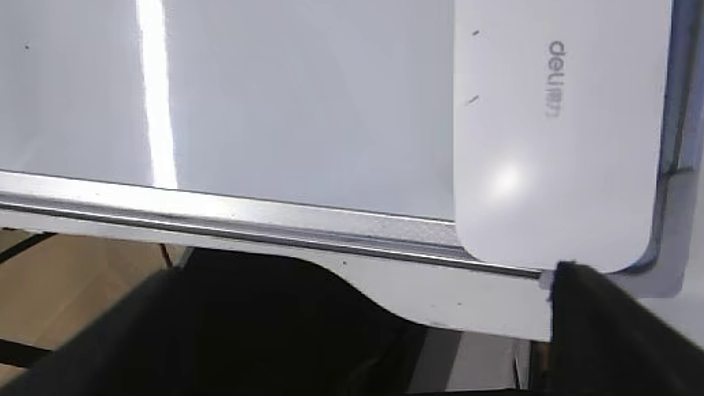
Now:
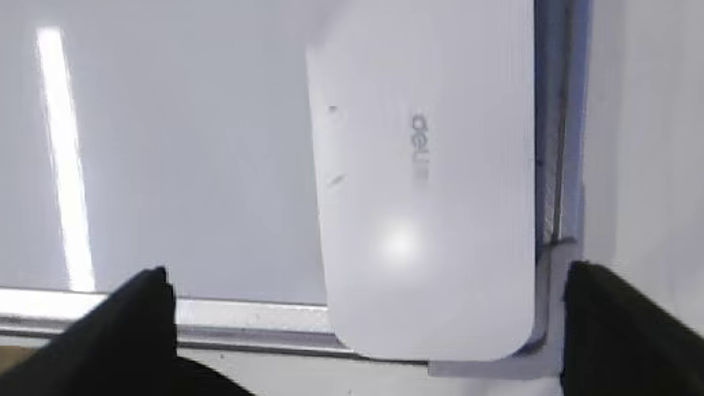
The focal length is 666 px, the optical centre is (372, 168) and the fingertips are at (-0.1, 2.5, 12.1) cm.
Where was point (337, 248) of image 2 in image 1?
[468, 161]
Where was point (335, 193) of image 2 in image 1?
[470, 111]
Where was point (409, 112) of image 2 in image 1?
[548, 38]
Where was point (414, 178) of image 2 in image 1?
[546, 102]
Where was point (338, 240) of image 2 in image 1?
[469, 154]
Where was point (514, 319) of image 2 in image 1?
[628, 239]
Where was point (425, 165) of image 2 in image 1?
[559, 87]
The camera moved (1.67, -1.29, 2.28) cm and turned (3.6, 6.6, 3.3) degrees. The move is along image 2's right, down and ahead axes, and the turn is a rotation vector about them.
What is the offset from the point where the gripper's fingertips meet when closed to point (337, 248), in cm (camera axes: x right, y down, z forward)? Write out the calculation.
Match in image 1: (468, 161)
Lens distortion: small
With the camera's turn undone = (468, 161) rotated by (-3.6, -6.6, -3.3) degrees = (391, 199)
Disparity in x = 391 - 337 = 54 px
Pixels from centre = 391 - 372 = 19 px
Depth = (focal length * move right - pixels from centre * move ahead) / disparity = (666 * 1.67 - 19 * 2.28) / 54 = (1112.22 - 43.32) / 54 = 1068.9 / 54 = 19.8 cm
Right of the camera = (x - centre x) * depth / focal length = (337 - 372) * 19.8 / 666 = -1.0 cm
Down from the camera = (y - centre y) * depth / focal length = (248 - 168) * 19.8 / 666 = 2.4 cm
From the fingertips = (right, down, depth) - fingertips = (-1.0, 2.4, 19.8) - (-0.1, 2.5, 12.1) = (-0.9, -0.1, 7.7) cm
Between the fingers? no
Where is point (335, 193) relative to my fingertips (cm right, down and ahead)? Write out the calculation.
Match in image 1: (470, 111)
Lens distortion: small
With the camera's turn undone = (470, 111) rotated by (-3.6, -6.6, -3.3) degrees = (390, 150)
Disparity in x = 390 - 335 = 55 px
Pixels from centre = 390 - 372 = 18 px
Depth = (focal length * move right - pixels from centre * move ahead) / disparity = (666 * 1.67 - 18 * 2.28) / 55 = (1112.22 - 41.04) / 55 = 1071.18 / 55 = 19.5 cm
Right of the camera = (x - centre x) * depth / focal length = (335 - 372) * 19.5 / 666 = -1.1 cm
Down from the camera = (y - centre y) * depth / focal length = (193 - 168) * 19.5 / 666 = 0.7 cm
From the fingertips = (right, down, depth) - fingertips = (-1.1, 0.7, 19.5) - (-0.1, 2.5, 12.1) = (-1.0, -1.8, 7.4) cm
Between the fingers? no
